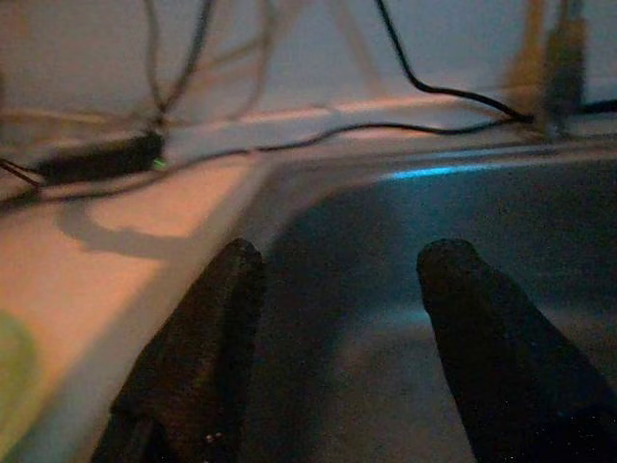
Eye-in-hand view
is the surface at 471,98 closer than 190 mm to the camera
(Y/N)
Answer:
N
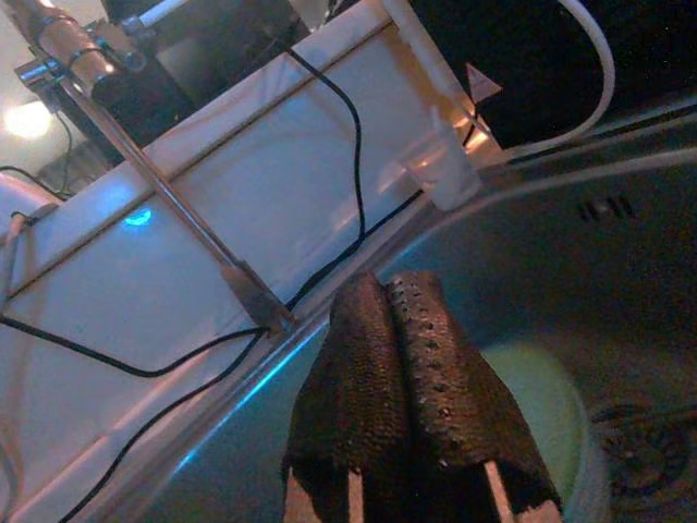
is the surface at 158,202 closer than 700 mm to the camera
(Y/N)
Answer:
Y
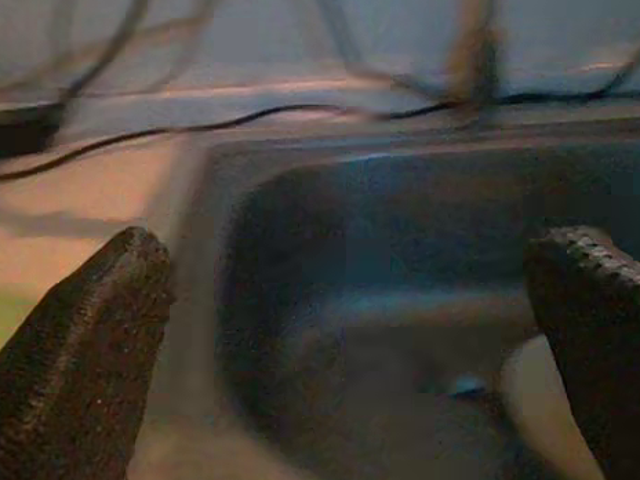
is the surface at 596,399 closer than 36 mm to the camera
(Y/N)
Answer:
N
